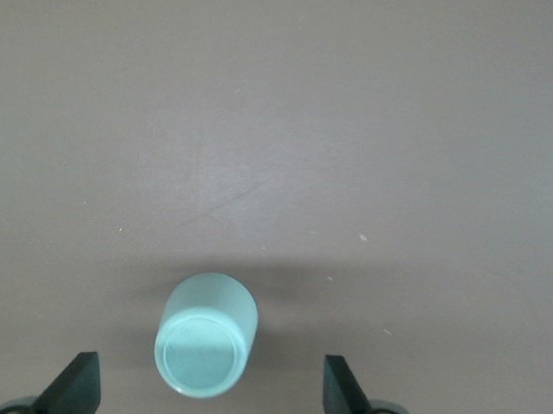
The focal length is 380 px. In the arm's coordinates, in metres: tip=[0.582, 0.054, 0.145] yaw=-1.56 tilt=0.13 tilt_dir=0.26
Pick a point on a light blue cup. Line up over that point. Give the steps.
Light blue cup: at (209, 325)
Going straight down, the gripper lands at: (224, 326)
Error right in the image ≈ -0.010 m
Error up in the image ≈ 0.001 m
Image right, in the arm's axes = (cos(yaw), sin(yaw)) = (cos(-1.56), sin(-1.56)) = (0.011, -1.000)
Image up, in the arm's axes = (-sin(yaw), cos(yaw)) = (1.000, 0.011)
Move = error right × image right + error up × image up = -0.010 × (0.011, -1.000) + 0.001 × (1.000, 0.011) = (0.001, 0.010) m
Target = tip + move = (0.582, 0.054) + (0.001, 0.010) = (0.583, 0.064) m
Length of the move = √(0.001² + 0.010²) = 0.010 m
Lined up before moving (within 0.02 m)? 0.010 < 0.02, so yes
